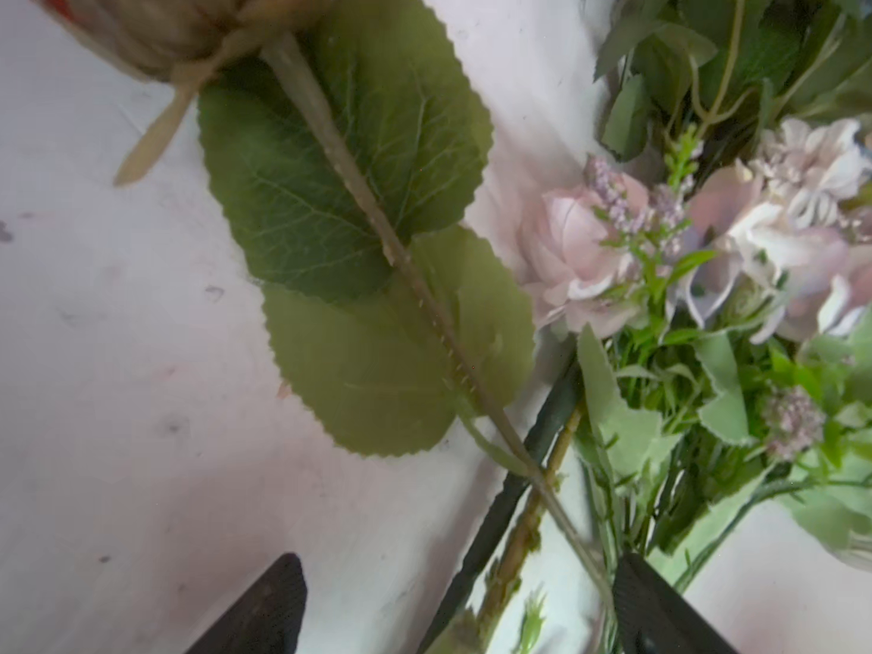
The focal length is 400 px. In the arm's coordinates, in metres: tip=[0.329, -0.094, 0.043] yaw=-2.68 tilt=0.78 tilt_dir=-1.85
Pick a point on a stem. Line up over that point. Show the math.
Stem: pixel (283, 55)
Going straight down, the gripper lands at: (394, 538)
Error right in the picture ≈ -0.040 m
Error up in the picture ≈ 0.108 m
Picture right, in the arm's axes = (cos(yaw), sin(yaw)) = (cos(-2.68), sin(-2.68)) = (-0.895, -0.445)
Picture up, in the arm's axes = (-sin(yaw), cos(yaw)) = (0.445, -0.895)
Move = error right × picture right + error up × picture up = -0.040 × (-0.895, -0.445) + 0.108 × (0.445, -0.895) = (0.084, -0.079) m
Goal = tip + move = (0.329, -0.094) + (0.084, -0.079) = (0.413, -0.173) m
Distance to move = √(0.084² + (-0.079)²) = 0.115 m
Lined up to begin with (within 0.02 m)? 0.115 ≥ 0.02, so no
